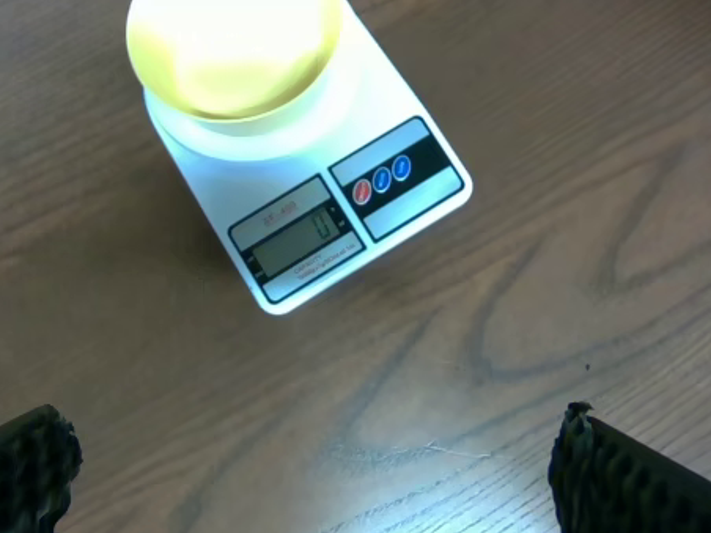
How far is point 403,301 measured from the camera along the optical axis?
321mm

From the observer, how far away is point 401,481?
0.300 m

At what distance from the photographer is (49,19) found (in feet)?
1.194

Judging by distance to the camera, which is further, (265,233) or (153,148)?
(153,148)

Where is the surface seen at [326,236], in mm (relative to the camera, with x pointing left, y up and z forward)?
(18, 18, 312)

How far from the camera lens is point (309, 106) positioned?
28.5cm

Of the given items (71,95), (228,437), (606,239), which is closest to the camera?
(228,437)

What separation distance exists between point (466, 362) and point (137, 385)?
20.3cm

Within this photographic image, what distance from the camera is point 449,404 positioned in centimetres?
30.9

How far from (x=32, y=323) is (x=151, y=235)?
9.6 cm

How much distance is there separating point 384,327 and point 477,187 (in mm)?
109

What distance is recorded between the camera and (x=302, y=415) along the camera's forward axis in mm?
307

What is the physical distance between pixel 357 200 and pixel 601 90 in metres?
0.183

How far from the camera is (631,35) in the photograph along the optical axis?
359 millimetres

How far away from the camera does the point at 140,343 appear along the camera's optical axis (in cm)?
31.5

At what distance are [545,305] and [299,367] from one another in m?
0.155

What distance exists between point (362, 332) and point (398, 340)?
0.074 feet

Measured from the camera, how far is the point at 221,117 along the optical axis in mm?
295

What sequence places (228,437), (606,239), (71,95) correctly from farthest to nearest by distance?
(71,95)
(606,239)
(228,437)

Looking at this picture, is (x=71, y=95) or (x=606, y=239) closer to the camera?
(x=606, y=239)

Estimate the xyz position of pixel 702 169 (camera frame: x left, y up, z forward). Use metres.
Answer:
(-0.220, 0.062, 0.339)

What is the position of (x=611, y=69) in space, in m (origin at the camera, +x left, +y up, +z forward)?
(-0.171, 0.132, 0.353)
